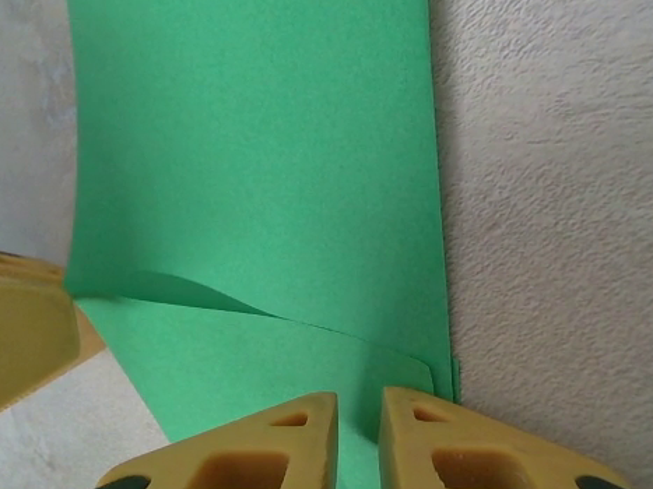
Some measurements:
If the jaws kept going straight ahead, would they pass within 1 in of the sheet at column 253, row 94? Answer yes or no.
No
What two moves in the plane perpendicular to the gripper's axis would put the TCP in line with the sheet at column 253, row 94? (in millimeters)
You'd move 20 mm to the left and 48 mm up.
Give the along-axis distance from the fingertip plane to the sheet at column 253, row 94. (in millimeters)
I'd say 27 mm.
